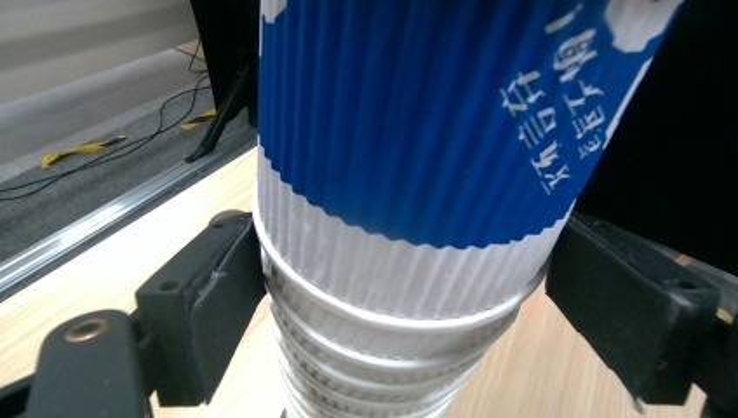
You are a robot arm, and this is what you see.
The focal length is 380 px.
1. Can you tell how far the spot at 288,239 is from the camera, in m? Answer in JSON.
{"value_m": 0.075}
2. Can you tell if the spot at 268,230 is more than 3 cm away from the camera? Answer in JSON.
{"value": true}
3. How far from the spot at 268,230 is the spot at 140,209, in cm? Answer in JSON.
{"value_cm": 140.8}
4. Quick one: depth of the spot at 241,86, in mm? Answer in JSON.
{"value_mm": 1403}
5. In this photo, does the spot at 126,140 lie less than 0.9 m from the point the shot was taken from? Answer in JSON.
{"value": false}
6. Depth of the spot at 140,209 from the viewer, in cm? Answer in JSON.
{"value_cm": 127.0}
